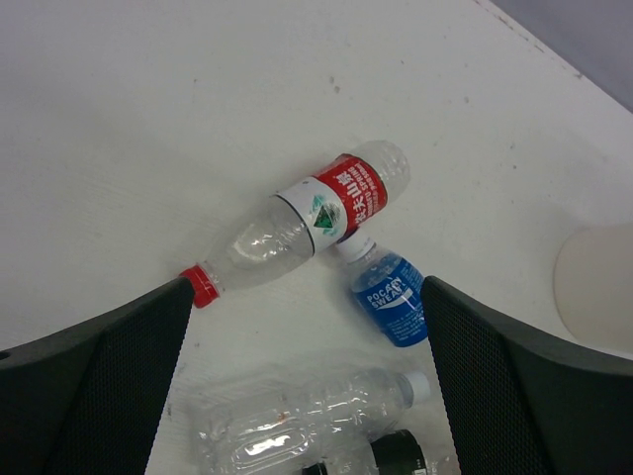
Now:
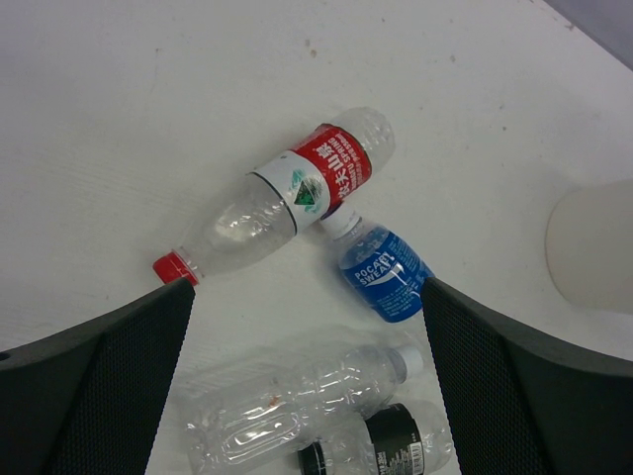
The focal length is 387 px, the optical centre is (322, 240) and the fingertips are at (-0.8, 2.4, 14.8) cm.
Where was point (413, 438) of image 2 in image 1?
[418, 465]
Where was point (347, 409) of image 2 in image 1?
[354, 429]
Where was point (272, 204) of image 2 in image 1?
[293, 225]
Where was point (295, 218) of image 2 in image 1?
[313, 239]
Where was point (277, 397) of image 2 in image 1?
[285, 413]
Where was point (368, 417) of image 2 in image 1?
[374, 440]
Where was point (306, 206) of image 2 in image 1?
[324, 229]
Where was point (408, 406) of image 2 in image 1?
[414, 432]
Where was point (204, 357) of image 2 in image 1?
[217, 370]
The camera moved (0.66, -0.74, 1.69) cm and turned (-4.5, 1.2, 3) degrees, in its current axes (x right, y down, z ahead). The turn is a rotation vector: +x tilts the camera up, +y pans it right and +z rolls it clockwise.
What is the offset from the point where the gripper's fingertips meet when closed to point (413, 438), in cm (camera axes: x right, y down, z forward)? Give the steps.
Same point in image 1: (418, 465)
Lens distortion: small
With the camera's turn undone = (418, 465) rotated by (4.5, -1.2, -3) degrees = (416, 420)
Parallax in y = 420 - 438 = -18 px
Pixels from centre = 420 - 240 = 180 px
Depth = (focal length · move down - pixels from centre · move ahead) / parallax = (387 · (-0.74) - 180 · 1.69) / (-18) = (-286.38 - 304.2) / (-18) = -590.58 / (-18) = 32.8 cm
Right of the camera ≈ 7.8 cm
Down from the camera ≈ 17.0 cm
From the fingertips = (right, down, depth) - fingertips = (7.8, 17.0, 32.8) - (-0.8, 2.4, 14.8) = (8.6, 14.6, 18.0) cm
Between the fingers? no
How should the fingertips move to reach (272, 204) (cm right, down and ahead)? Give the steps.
Same point in image 1: (293, 225)
Lens distortion: small
With the camera's turn undone = (293, 225) rotated by (4.5, -1.2, -3) degrees = (283, 196)
Parallax in x = 283 - 272 = 11 px
Pixels from centre = 283 - 322 = -39 px
Depth = (focal length · move right - pixels from centre · move ahead) / parallax = (387 · 0.66 - (-39) · 1.69) / 11 = (255.42 - (-65.91)) / 11 = 321.33 / 11 = 29.2 cm
Right of the camera = (x - centre x) · depth / focal length = (272 - 322) · 29.2 / 387 = -3.8 cm
Down from the camera = (y - centre y) · depth / focal length = (204 - 240) · 29.2 / 387 = -2.7 cm
From the fingertips = (right, down, depth) - fingertips = (-3.8, -2.7, 29.2) - (-0.8, 2.4, 14.8) = (-3.0, -5.1, 14.4) cm
Between the fingers? no
